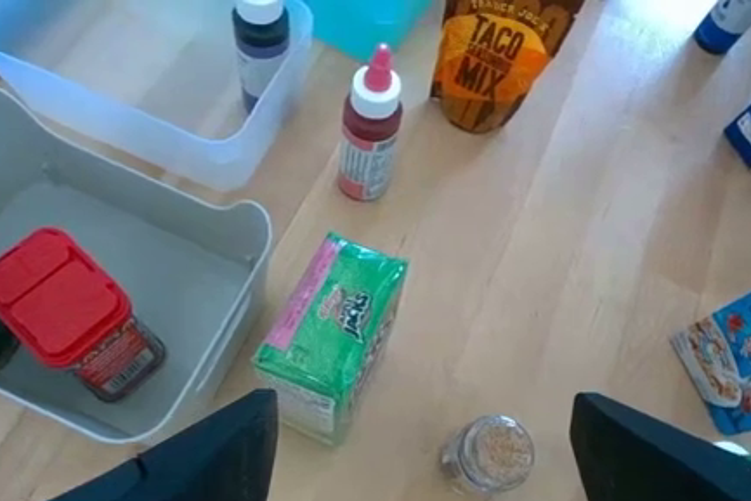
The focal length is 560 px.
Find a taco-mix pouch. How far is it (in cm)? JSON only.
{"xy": [502, 33], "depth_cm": 35.2}
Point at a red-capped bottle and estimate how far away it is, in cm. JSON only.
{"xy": [372, 110], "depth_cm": 31.2}
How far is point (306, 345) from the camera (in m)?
0.225
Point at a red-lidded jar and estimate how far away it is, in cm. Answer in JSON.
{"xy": [47, 288], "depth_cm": 25.9}
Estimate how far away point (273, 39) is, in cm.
34.3
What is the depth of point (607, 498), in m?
0.092
